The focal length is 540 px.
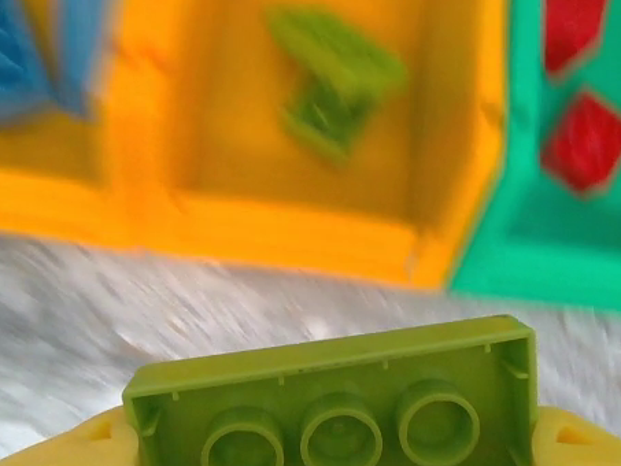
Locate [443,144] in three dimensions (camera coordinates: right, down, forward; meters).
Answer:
(0.051, -0.034, 0.206)

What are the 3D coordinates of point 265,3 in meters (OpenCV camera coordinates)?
(-0.022, -0.110, 0.262)

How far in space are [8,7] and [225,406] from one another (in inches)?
8.52

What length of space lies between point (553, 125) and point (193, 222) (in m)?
0.182

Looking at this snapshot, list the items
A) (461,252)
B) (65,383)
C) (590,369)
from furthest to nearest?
(590,369) > (65,383) > (461,252)

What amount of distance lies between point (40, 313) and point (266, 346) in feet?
0.318

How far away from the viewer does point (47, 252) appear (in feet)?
0.771

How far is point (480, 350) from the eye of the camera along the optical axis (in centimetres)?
8.4

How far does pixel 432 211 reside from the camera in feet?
0.679

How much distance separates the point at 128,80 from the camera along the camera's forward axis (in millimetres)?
170

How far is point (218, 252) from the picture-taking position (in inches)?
8.23

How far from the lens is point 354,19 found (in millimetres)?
265

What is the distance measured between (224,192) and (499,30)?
0.130 metres

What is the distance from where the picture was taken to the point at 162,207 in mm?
194

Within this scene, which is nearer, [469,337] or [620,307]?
[469,337]

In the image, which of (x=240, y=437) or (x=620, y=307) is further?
(x=620, y=307)

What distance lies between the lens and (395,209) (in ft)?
0.812

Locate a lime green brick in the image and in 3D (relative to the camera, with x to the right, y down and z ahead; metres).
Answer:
[336,443], at (0.004, 0.034, 0.086)
